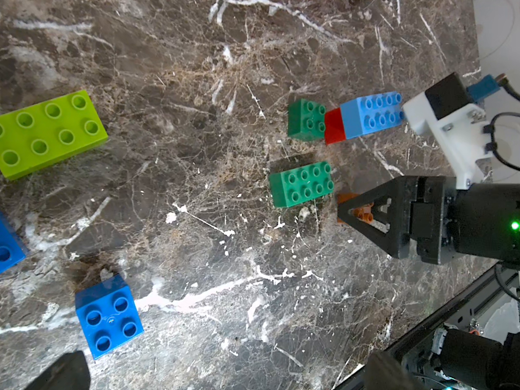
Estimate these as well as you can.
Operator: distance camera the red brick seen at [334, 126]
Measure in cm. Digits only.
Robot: 29.7
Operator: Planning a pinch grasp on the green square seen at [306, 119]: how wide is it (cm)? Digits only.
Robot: 3.7
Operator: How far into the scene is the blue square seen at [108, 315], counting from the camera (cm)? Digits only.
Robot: 17.4
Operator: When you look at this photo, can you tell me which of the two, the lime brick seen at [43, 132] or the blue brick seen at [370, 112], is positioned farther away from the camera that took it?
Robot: blue brick
